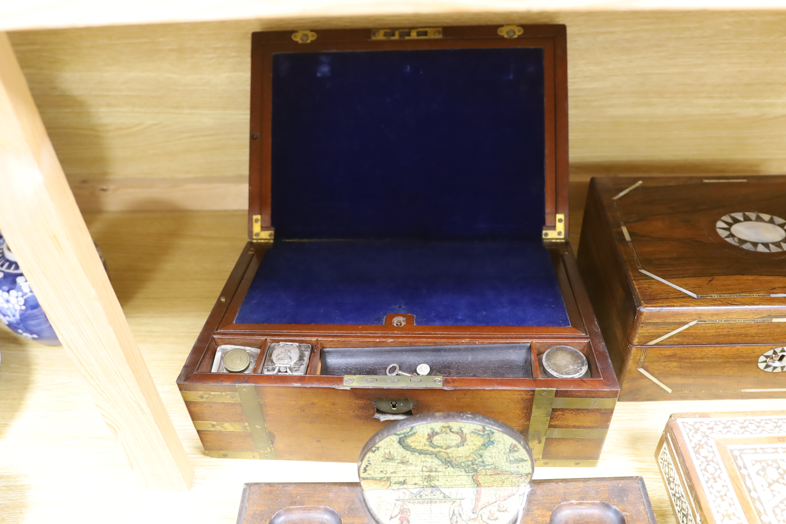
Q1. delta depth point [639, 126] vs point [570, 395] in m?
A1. About 0.316 m

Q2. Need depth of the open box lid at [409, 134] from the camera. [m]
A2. About 1.016 m

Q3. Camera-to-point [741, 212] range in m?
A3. About 0.969 m

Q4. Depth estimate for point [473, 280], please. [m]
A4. About 0.957 m

